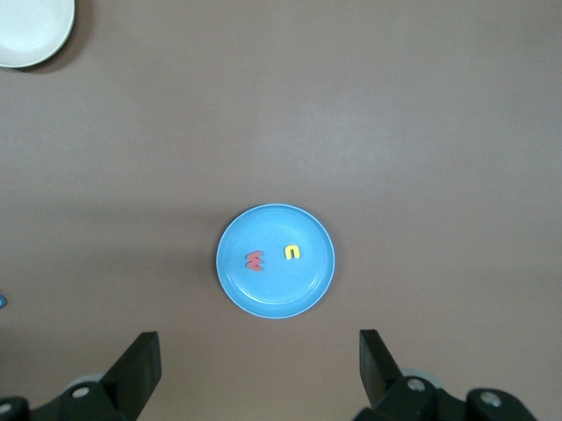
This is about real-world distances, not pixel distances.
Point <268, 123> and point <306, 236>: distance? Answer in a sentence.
That's roughly 20.0cm.
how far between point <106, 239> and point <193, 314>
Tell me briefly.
Somewhere around 19.8cm.
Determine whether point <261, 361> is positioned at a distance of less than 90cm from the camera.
Yes.
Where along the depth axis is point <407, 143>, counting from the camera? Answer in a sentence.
I'd estimate 57.2cm.
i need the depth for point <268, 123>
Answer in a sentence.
The depth is 56.2cm.
